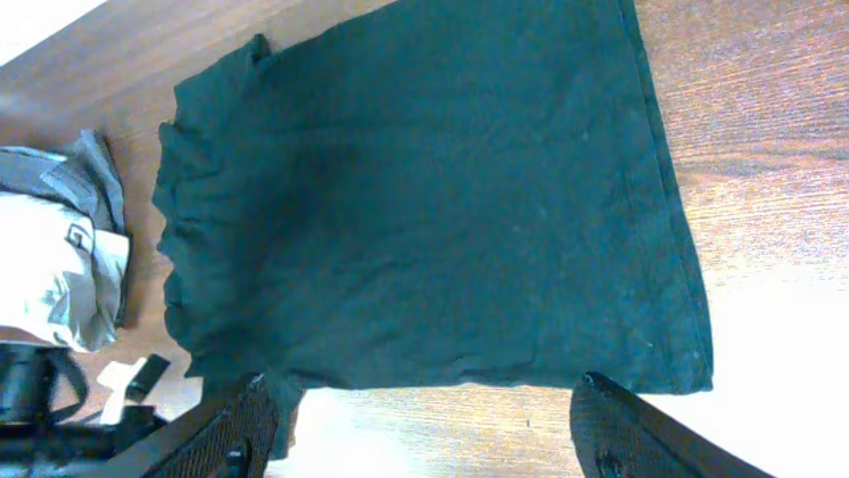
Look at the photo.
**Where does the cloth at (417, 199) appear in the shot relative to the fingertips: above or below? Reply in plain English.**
The cloth at (417, 199) appears above the fingertips in the shot.

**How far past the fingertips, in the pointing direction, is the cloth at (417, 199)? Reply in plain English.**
Looking down the gripper's axis, the fingertips are behind the cloth at (417, 199) by 30.6 centimeters.

